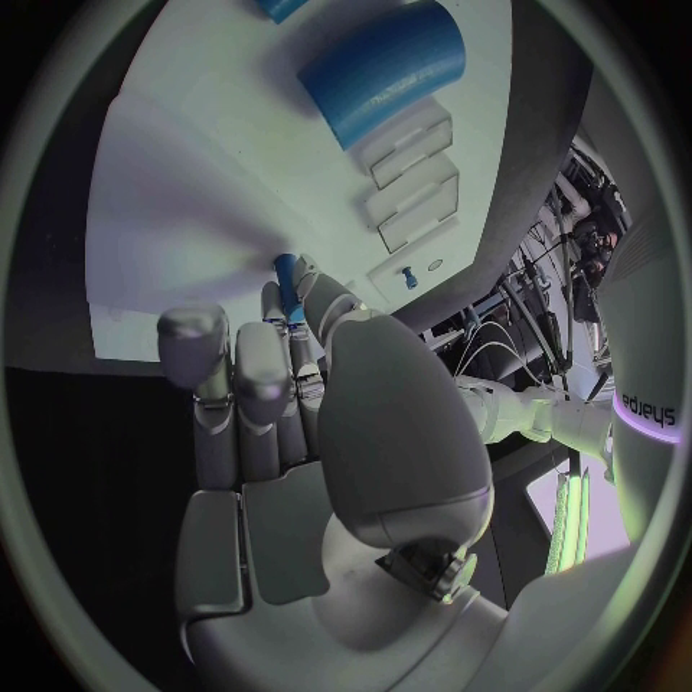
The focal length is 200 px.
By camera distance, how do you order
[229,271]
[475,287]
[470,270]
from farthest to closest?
[475,287]
[470,270]
[229,271]

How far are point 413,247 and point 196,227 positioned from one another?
19.0cm

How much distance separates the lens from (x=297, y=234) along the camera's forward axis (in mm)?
128

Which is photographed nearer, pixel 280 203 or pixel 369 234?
pixel 280 203

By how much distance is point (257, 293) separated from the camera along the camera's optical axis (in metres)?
0.16

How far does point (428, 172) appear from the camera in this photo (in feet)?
0.31

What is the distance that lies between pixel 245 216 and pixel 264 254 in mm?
32

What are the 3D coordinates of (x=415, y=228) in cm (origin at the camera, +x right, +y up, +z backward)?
(6.2, 7.6, -13.9)

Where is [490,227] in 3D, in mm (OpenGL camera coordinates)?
(214, 135, -204)

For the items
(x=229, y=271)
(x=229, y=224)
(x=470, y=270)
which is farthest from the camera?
(x=470, y=270)

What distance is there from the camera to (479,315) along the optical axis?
1.15 m

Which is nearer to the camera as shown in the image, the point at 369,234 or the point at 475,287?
the point at 369,234

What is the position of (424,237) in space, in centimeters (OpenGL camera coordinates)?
(8.8, 9.0, -17.6)

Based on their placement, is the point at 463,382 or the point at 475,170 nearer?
the point at 475,170

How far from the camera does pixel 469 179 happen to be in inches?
4.83

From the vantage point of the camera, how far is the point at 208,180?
0.232ft

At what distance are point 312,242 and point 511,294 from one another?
27.98 inches

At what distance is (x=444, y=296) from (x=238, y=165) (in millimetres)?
437

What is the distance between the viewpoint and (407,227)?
0.442 feet

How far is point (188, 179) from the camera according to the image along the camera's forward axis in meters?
0.06

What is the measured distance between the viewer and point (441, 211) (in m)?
0.12

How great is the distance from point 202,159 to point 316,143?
57 mm

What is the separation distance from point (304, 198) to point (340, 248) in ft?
0.19
